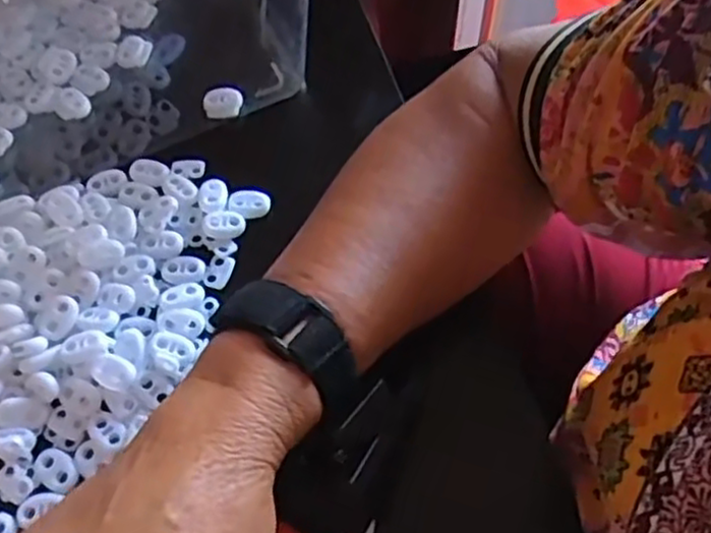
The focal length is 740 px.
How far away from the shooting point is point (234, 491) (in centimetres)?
23.6

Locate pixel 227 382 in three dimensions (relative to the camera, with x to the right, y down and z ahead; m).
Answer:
(-0.045, 0.041, 0.262)

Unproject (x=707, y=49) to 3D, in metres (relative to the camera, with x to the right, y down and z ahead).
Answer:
(0.116, -0.071, 0.243)

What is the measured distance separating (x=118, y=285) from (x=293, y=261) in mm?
121

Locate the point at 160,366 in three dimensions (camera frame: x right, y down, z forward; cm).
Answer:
(-9.3, 4.8, 35.0)

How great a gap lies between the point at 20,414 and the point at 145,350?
0.203 feet

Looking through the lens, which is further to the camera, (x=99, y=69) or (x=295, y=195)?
(x=295, y=195)

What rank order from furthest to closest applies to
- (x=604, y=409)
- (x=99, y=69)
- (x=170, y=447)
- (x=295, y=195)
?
(x=295, y=195), (x=99, y=69), (x=604, y=409), (x=170, y=447)

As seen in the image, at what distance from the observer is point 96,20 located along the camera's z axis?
453 mm

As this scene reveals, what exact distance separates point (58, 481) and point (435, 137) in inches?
8.97

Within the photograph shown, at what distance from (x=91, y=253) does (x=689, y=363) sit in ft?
0.894

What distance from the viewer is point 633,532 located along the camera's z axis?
10.13 inches

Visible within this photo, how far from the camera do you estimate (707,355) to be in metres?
0.254

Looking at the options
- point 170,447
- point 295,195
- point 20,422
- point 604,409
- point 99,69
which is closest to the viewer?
point 170,447

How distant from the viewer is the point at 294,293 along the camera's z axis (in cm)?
27.8

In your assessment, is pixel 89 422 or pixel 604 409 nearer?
pixel 604 409

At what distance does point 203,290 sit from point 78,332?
0.063 metres

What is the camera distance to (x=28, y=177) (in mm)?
403

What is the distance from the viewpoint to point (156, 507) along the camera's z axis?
0.223 metres

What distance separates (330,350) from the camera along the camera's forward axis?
0.897 ft

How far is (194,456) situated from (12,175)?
9.44 inches

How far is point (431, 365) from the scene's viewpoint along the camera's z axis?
0.375m

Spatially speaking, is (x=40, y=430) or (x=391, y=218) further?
(x=40, y=430)
